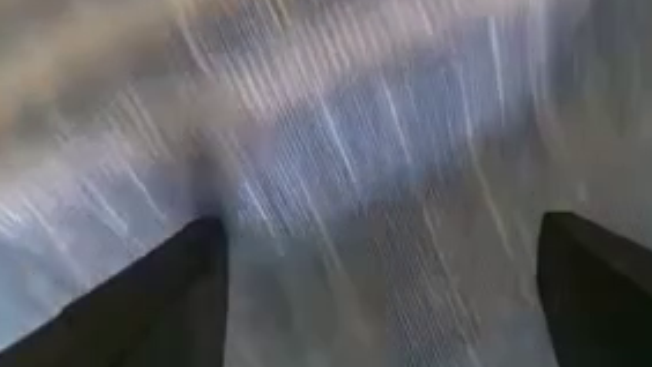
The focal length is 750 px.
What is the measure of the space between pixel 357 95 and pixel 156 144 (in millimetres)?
31

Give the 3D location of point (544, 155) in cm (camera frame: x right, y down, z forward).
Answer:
(3.4, -0.5, 11.9)

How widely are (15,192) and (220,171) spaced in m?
0.031

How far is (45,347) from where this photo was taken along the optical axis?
6.8 cm

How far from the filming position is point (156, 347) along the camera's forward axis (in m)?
0.074

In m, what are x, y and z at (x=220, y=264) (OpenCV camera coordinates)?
(-0.014, 0.011, 0.103)

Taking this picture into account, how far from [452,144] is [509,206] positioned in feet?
0.046

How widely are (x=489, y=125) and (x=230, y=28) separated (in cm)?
4.3

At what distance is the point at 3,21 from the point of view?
108 mm

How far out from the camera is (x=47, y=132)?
11.2 centimetres

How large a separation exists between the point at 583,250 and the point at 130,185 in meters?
0.065

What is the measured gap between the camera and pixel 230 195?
0.116 meters

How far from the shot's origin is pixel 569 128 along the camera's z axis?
11.8 centimetres

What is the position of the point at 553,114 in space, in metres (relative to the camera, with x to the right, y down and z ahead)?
(0.036, -0.011, 0.118)

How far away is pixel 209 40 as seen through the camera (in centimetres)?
11.1

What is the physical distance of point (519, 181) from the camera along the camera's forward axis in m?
0.119

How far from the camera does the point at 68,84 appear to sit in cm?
11.0
